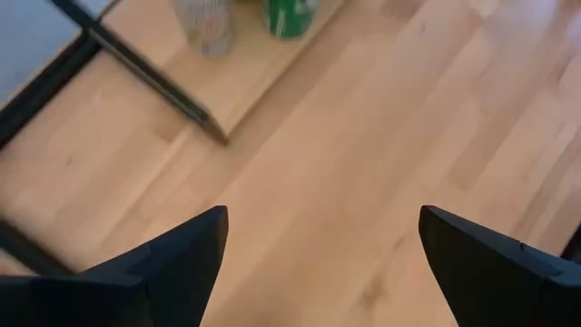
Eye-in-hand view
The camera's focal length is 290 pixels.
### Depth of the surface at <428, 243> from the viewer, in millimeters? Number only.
99

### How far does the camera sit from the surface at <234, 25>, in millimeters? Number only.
361

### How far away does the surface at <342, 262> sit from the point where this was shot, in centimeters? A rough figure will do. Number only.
41

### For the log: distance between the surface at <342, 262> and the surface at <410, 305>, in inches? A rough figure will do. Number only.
5

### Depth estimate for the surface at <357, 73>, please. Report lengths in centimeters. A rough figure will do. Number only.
43

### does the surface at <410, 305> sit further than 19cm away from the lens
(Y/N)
Y

